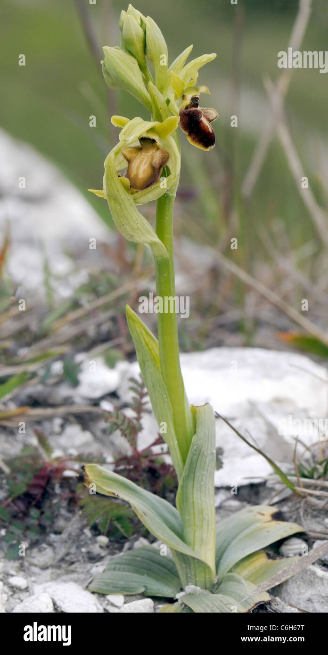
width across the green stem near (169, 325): 0.4 centimeters
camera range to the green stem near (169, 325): 20.7 centimeters
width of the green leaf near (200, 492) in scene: 0.9 centimeters
